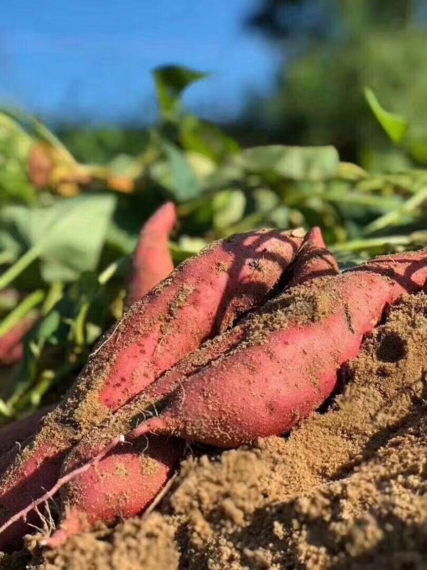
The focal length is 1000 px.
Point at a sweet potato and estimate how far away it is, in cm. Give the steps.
Position in the image: (160, 390)
Opposite edges: (46, 543), (322, 237)
Span in the image = √((322 - 46)² + (543 - 237)²) = 412 px
Real span ≈ 23.6 cm
Depth = focal length × real span / span in the image = 1000 × 23.6 / 412 = 57.3 cm
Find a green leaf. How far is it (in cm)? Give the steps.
Position in the image: (291, 162)
Opposite edges: (236, 158), (338, 164)
Span in the image = √((338 - 236)² + (164 - 158)²) = 102 px
Real span ≈ 9.4 cm
Depth = focal length × real span / span in the image = 1000 × 9.4 / 102 = 92.2 cm
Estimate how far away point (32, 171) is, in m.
1.014
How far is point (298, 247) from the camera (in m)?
0.652
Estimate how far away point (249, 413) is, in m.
0.556
